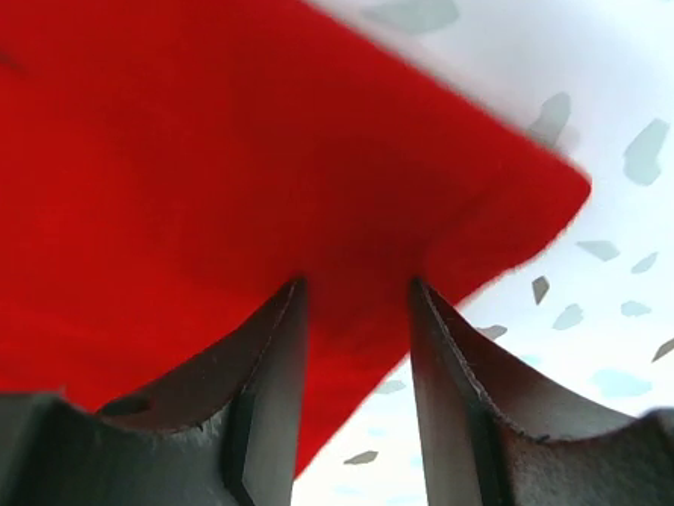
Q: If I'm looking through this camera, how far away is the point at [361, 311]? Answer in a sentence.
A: From the look of it, the point at [361, 311] is 16.3 cm from the camera.
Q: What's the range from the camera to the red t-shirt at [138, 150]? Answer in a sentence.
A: In this image, the depth of the red t-shirt at [138, 150] is roughly 12.5 cm.
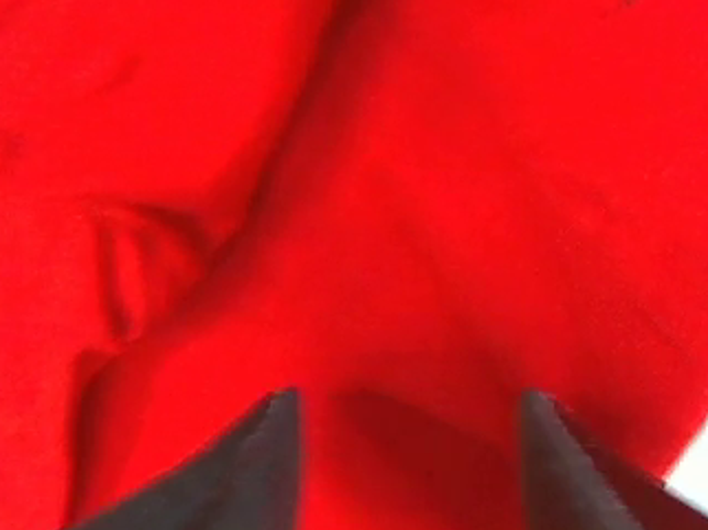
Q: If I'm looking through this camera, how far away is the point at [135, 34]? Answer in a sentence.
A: From the look of it, the point at [135, 34] is 15.2 cm from the camera.
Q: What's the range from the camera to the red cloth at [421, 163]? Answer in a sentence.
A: In this image, the depth of the red cloth at [421, 163] is roughly 15.0 cm.
